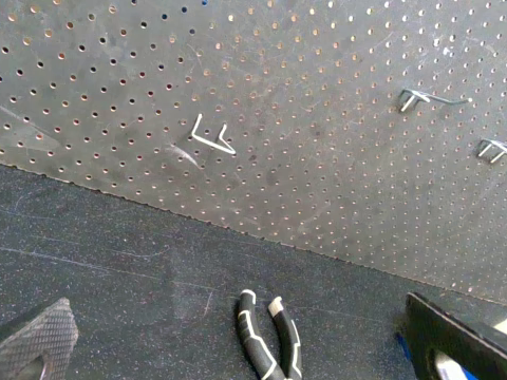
**Sideways adjustment for the pliers at pixel x=287, y=346?
A. left: 4 cm B. right: 4 cm**
B.

**Tell me the end-effector-frame translation to the pegboard at pixel x=62, y=88.
A. right: 16 cm / up: 2 cm / forward: 22 cm B. right: 16 cm / down: 2 cm / forward: 22 cm C. left: 16 cm / down: 2 cm / forward: 22 cm D. left: 16 cm / up: 2 cm / forward: 22 cm**
D.

**How far must the fingertips go to be at the hook at pixel x=203, y=140?
A. 27 cm B. 60 cm C. 40 cm**
A.

**Along the gripper's pointing direction, how far is the fingertip plane from the pliers at pixel x=287, y=346?
A. 14 cm B. 19 cm C. 10 cm D. 27 cm**
A.

